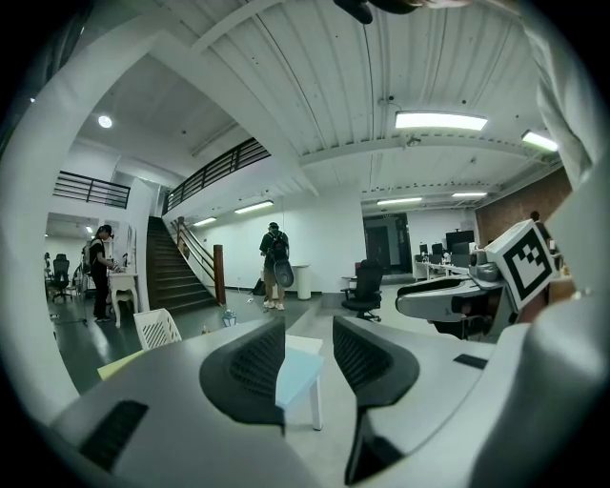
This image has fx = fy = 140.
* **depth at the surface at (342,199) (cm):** 322.6
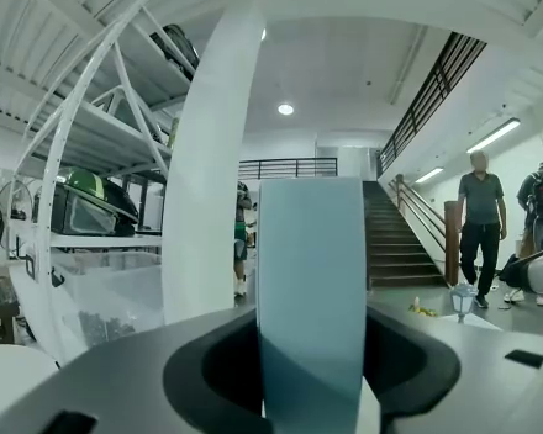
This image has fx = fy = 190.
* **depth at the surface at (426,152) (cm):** 279.4
